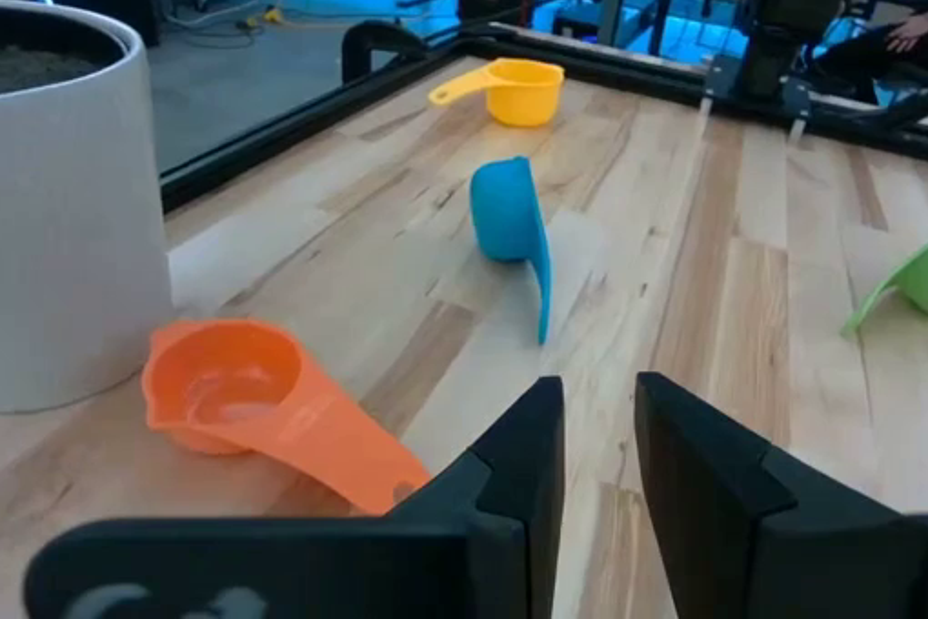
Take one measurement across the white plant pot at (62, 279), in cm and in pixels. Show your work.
Real span ≈ 17.4 cm
Edges: (64, 8), (64, 403)
Span in pixels = 403 - 8 = 395 px
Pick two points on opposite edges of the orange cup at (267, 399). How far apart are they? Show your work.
Real span ≈ 11.5 cm
Edges: (150, 357), (410, 452)
Span in pixels = sqrt((410 - 150)^2 + (452 - 357)^2) = 277 px
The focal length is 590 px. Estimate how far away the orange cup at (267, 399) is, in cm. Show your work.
Distance = focal length * real span / span in pixels = 590 * 11.5 / 277 = 24.5 cm
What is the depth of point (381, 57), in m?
0.672
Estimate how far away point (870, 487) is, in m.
0.279
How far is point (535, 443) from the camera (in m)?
0.076
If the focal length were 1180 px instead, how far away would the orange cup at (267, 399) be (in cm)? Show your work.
Distance = focal length * real span / span in pixels = 1180 * 11.5 / 277 = 49.0 cm
